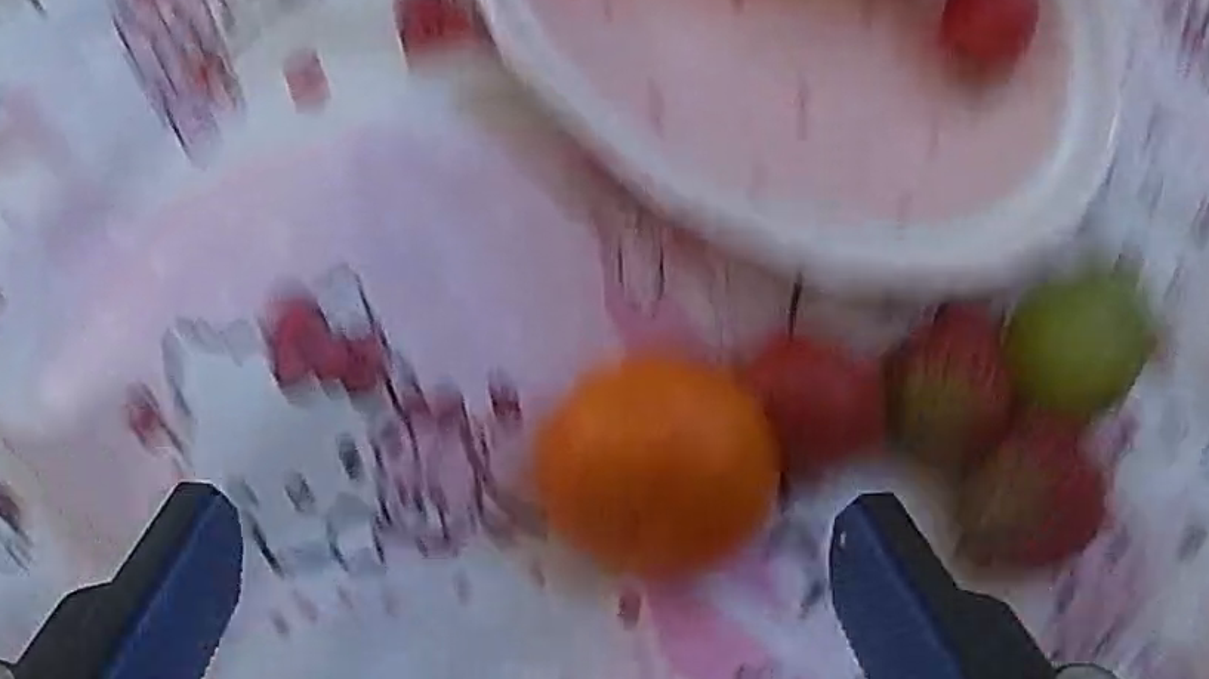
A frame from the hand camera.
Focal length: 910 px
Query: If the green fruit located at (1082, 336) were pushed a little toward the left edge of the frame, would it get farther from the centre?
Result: no
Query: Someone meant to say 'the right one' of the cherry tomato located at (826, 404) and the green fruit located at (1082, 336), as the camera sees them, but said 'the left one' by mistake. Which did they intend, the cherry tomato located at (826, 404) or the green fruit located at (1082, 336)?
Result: the green fruit
